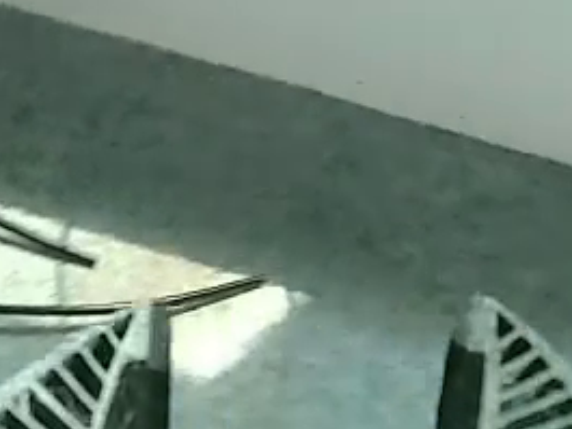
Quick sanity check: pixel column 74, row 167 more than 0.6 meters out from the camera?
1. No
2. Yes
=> 1
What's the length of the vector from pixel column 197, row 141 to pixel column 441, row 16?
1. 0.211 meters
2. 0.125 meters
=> 2
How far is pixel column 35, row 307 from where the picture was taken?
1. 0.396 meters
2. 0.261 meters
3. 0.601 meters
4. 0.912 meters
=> 1
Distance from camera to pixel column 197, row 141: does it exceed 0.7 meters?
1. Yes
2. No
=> 2
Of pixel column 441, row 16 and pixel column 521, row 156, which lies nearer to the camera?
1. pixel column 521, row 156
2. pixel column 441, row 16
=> 2
